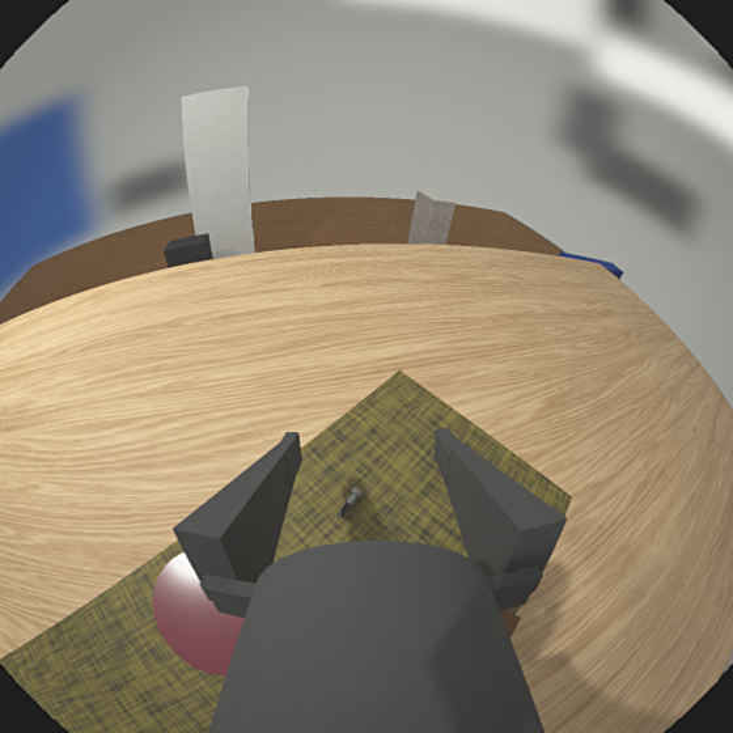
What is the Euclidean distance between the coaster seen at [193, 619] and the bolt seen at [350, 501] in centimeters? 15.2 cm.
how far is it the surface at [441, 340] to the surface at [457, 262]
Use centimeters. 25.4 cm.
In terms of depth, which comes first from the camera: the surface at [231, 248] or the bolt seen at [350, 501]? The bolt seen at [350, 501].
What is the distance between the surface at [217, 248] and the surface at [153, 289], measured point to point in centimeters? 120.1 cm.
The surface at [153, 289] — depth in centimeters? 38.1 cm.
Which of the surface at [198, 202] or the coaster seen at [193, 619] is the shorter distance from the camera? The coaster seen at [193, 619].
